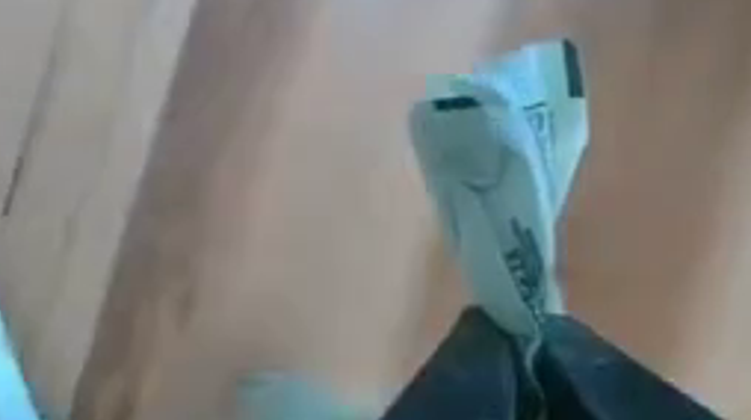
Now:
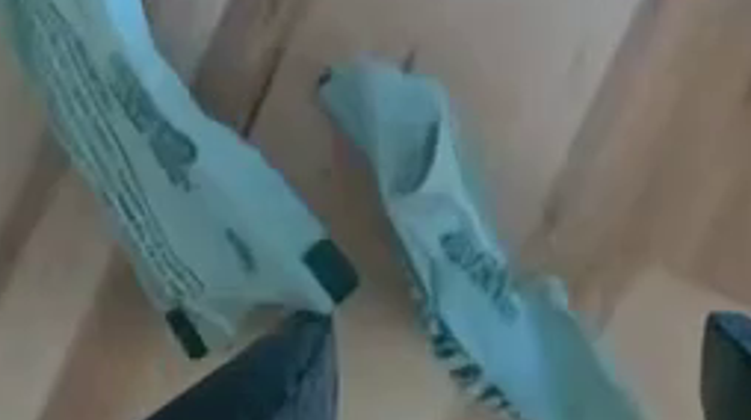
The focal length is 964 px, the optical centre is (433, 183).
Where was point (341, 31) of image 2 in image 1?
[179, 371]
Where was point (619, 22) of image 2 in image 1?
[405, 324]
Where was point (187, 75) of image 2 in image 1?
out of view
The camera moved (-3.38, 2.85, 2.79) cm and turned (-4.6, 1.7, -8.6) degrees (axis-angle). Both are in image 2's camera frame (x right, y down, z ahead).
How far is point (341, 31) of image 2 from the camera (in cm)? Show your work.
Same point in image 1: (179, 371)
Lens distortion: small
With the camera's turn undone = (179, 371) rotated by (4.6, -1.7, 8.6) degrees = (132, 251)
Parallax in y = 251 - 31 = 220 px
Pixels from centre = 251 - 183 = 68 px
Depth = (focal length * move down - pixels from centre * move ahead) / parallax = (964 * 2.85 - 68 * 2.79) / 220 = (2747.4 - 189.72) / 220 = 2557.68 / 220 = 11.6 cm
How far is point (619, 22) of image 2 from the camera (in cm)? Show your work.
Same point in image 1: (405, 324)
Lens distortion: small
With the camera's turn undone = (405, 324) rotated by (4.6, -1.7, 8.6) degrees = (362, 238)
Parallax in x = 362 - 619 = -257 px
Pixels from centre = 362 - 433 = -71 px
Depth = (focal length * move right - pixels from centre * move ahead) / parallax = (964 * (-3.38) - (-71) * 2.79) / (-257) = (-3258.32 - (-198.09)) / (-257) = -3060.23 / (-257) = 11.9 cm
